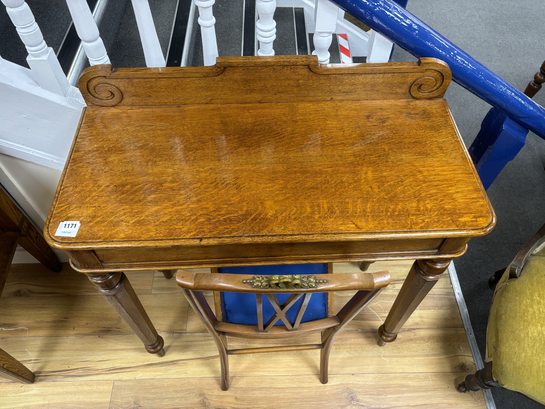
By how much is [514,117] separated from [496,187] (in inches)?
44.5

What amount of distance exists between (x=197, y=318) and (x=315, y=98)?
112 cm

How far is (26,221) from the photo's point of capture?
1672mm

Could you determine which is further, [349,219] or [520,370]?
[520,370]

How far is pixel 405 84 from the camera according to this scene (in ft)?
3.96

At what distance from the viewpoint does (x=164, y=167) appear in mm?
1087

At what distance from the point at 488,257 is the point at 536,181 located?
709 mm

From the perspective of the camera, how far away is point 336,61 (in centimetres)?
221

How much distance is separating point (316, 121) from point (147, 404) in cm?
128

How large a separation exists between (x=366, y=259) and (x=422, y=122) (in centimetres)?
46

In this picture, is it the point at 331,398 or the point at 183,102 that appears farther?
the point at 331,398

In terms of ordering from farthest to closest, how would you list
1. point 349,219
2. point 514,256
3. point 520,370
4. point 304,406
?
point 514,256
point 304,406
point 520,370
point 349,219

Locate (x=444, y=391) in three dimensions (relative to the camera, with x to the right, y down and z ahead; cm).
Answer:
(70, 76, 158)

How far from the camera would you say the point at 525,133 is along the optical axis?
4.61ft

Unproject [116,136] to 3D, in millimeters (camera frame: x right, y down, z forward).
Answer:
(-463, -201, 1148)

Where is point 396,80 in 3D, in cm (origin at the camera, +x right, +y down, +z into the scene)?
(38, -38, 119)

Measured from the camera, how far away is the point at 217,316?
1.27 meters

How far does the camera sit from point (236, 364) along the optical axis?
1650 millimetres

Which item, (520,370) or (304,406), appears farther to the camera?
(304,406)

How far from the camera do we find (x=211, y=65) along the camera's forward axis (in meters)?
1.26

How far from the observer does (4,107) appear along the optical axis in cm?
126

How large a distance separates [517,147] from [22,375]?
2.07 metres

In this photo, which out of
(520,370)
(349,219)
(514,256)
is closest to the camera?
(349,219)
